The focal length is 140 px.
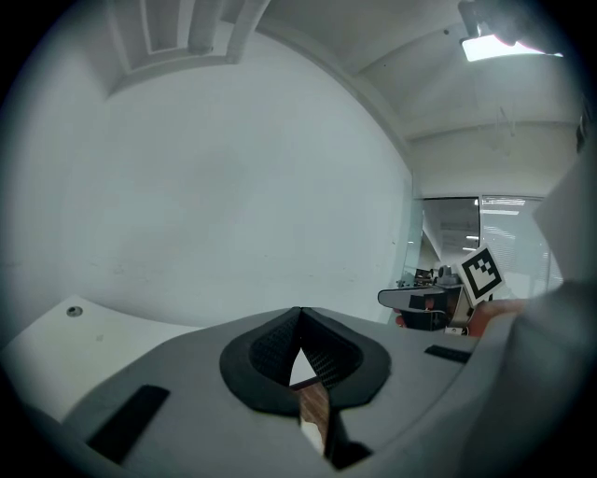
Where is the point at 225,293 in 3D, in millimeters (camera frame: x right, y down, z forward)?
(-285, 212, 490)

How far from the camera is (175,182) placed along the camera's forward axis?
0.37 metres

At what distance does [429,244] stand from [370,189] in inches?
168.34

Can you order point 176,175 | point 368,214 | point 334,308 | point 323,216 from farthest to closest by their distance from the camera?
point 368,214 > point 334,308 > point 323,216 > point 176,175

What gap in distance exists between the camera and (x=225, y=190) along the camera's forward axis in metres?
0.46

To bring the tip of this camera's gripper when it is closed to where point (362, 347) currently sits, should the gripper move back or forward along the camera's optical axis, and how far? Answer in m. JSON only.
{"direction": "back", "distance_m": 0.057}

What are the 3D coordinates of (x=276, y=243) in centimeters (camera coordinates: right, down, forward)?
(-9.5, 1.9, 59.3)

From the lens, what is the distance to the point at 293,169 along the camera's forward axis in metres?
0.60

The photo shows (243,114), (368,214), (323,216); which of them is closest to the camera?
(243,114)

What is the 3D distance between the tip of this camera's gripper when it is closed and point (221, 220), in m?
0.47

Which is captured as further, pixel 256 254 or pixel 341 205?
pixel 341 205

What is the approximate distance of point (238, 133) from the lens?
45.6 centimetres

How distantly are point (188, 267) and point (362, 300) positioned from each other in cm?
113.1

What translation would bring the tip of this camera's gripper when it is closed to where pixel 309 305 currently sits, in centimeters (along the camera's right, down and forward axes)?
(4.8, 30.8, 60.6)

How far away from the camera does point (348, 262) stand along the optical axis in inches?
33.76

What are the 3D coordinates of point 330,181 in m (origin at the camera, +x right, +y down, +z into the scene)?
(0.174, -0.314, 0.729)

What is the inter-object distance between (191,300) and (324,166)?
2.803 ft

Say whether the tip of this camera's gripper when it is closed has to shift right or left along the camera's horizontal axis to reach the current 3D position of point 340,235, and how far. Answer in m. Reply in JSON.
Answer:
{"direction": "right", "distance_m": 0.230}

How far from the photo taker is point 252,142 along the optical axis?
491 mm

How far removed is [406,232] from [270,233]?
1.61m

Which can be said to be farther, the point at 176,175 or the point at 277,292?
the point at 277,292

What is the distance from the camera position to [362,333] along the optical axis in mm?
64

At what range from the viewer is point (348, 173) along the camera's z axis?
2.638 feet

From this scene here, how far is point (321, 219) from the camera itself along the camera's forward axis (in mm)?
714

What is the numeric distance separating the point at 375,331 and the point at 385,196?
131.4 cm

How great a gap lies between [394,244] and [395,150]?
1.01m
